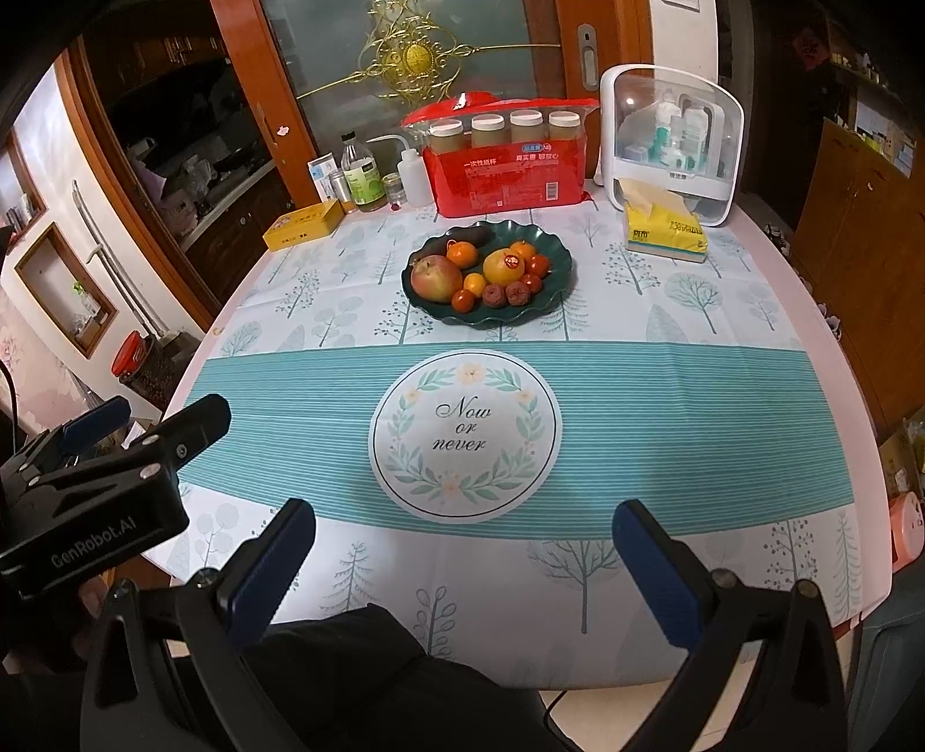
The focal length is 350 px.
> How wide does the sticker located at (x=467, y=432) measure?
206 millimetres
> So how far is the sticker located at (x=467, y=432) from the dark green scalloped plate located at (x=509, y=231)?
362 millimetres
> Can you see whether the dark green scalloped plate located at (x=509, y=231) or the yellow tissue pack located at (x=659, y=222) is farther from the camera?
the dark green scalloped plate
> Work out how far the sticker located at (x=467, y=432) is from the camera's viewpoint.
366 millimetres
